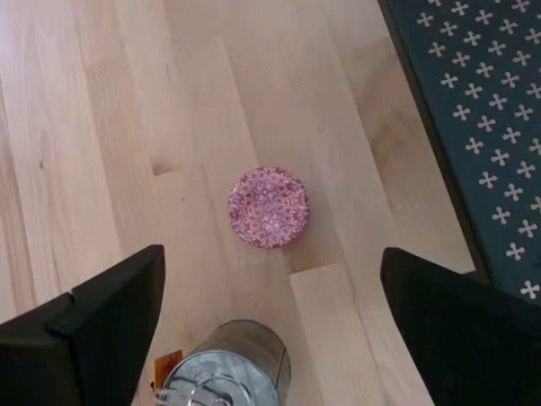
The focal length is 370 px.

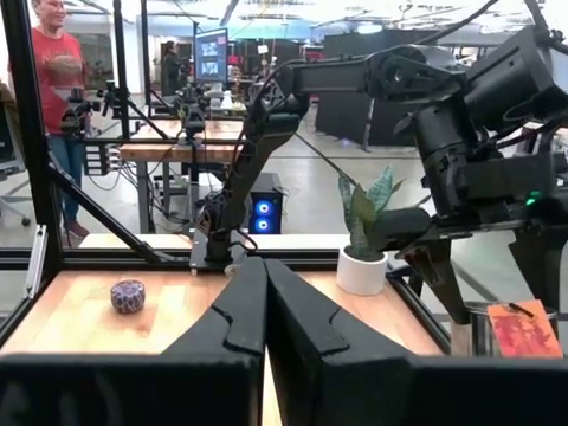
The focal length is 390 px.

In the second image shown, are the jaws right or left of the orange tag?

left

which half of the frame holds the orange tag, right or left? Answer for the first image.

left

